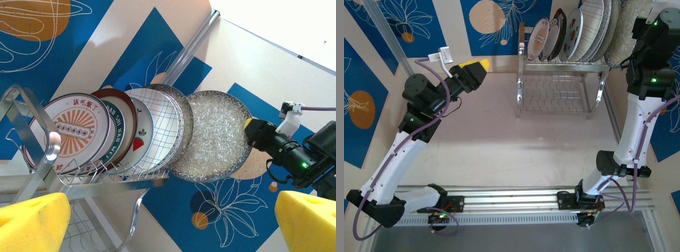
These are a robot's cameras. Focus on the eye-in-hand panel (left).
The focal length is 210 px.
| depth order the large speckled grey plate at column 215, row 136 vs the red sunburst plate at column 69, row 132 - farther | large speckled grey plate |
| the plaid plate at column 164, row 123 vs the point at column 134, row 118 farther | plaid plate at column 164, row 123 |
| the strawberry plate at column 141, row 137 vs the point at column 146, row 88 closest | strawberry plate at column 141, row 137 |
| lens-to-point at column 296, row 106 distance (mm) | 425 |
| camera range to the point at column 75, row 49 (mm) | 536 |
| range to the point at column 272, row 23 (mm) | 855 |
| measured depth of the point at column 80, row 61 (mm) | 568 |
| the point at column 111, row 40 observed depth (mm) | 598 |
